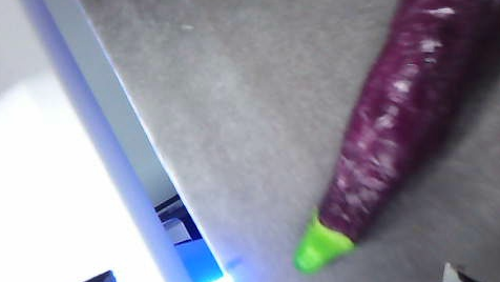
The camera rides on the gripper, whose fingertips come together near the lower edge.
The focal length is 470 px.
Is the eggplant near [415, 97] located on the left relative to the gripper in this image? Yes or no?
No.
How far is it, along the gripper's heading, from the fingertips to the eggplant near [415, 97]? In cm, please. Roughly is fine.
Approximately 5cm.
